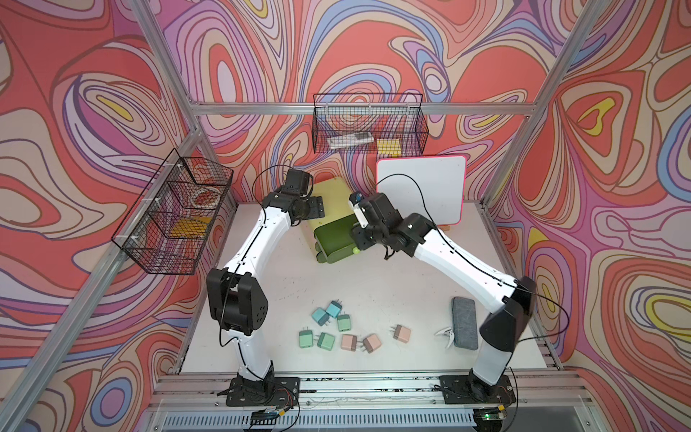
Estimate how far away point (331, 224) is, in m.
0.866
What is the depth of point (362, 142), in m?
0.918
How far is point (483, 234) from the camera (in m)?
1.120
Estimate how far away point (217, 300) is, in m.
0.492
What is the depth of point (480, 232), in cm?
112.0
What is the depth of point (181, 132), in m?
0.883
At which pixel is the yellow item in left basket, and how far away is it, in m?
(193, 227), 0.729 m
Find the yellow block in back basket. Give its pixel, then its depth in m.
(393, 148), 0.839 m
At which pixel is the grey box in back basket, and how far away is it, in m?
(352, 139), 0.908 m
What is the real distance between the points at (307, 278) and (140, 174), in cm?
58.8
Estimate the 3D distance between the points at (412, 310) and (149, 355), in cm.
80.2
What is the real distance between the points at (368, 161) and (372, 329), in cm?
65.3
